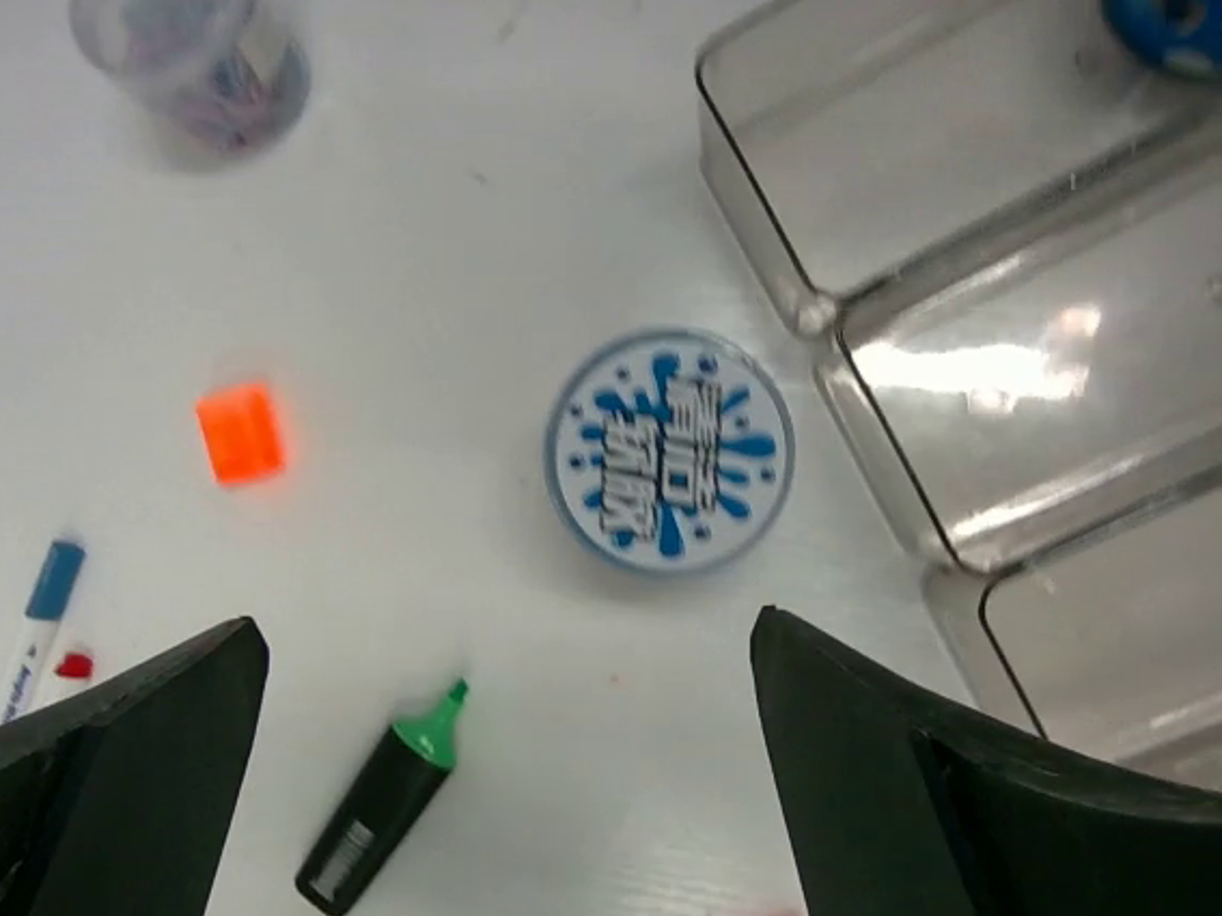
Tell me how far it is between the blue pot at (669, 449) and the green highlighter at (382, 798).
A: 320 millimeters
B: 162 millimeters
B
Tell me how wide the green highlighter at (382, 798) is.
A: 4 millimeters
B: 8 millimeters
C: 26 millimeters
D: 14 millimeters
C
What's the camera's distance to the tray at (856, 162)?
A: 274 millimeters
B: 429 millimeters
A
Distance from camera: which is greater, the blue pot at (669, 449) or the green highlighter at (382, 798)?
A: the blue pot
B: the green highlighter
B
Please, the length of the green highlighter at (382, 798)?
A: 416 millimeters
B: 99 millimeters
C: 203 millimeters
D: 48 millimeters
B
